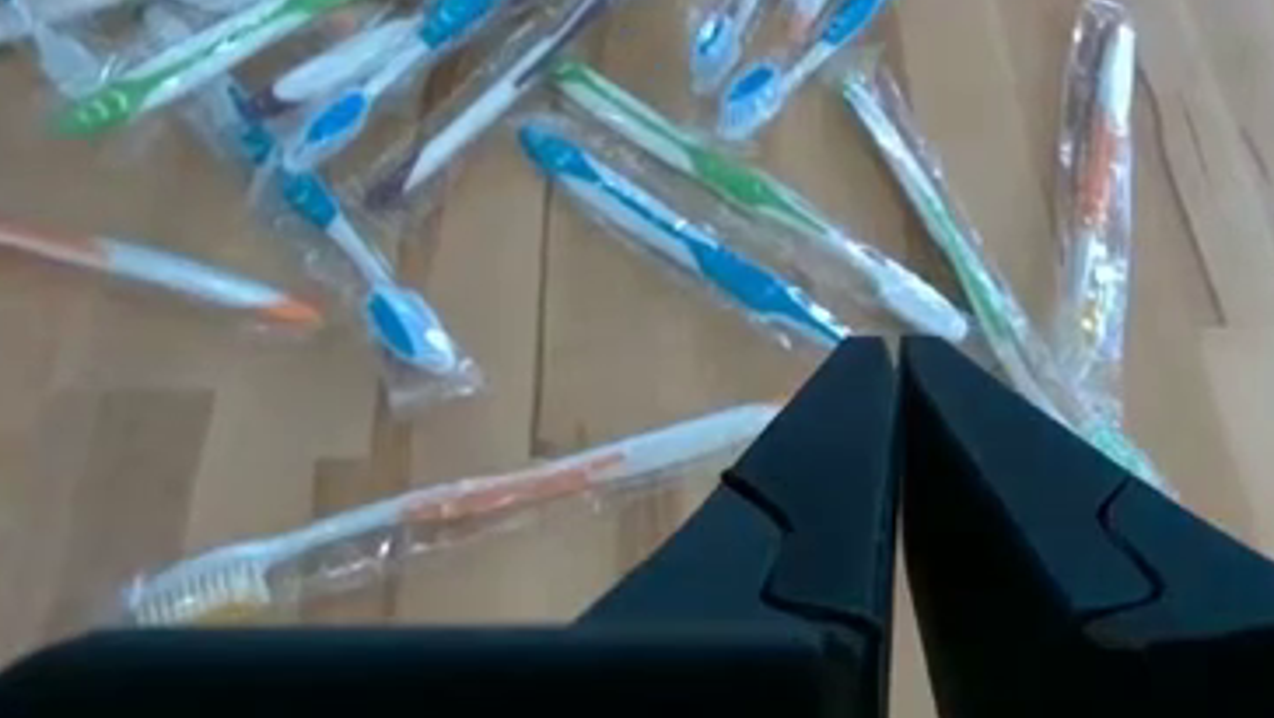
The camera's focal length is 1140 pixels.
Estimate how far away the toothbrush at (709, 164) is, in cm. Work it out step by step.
Actual size ≈ 16.4 cm
Edges: (561, 67), (965, 332)
Size in pixels = √((965 - 561)² + (332 - 67)²) = 483 px
Depth = focal length × actual size / size in pixels = 1140 × 16.4 / 483 = 38.7 cm
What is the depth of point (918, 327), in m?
0.358
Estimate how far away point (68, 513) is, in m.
0.292
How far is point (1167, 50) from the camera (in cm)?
46.7
